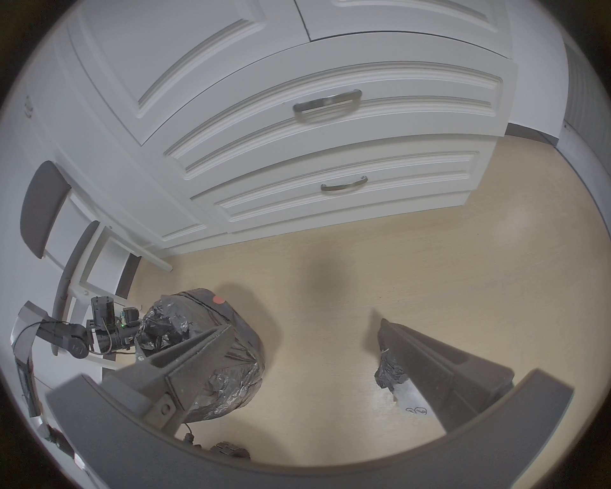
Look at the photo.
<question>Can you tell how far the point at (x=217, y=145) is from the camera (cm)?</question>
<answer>26.8 cm</answer>
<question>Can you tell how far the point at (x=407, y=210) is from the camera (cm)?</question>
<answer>44.3 cm</answer>
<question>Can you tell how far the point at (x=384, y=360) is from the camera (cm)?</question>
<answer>22.1 cm</answer>
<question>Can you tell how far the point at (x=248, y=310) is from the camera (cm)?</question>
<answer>46.0 cm</answer>
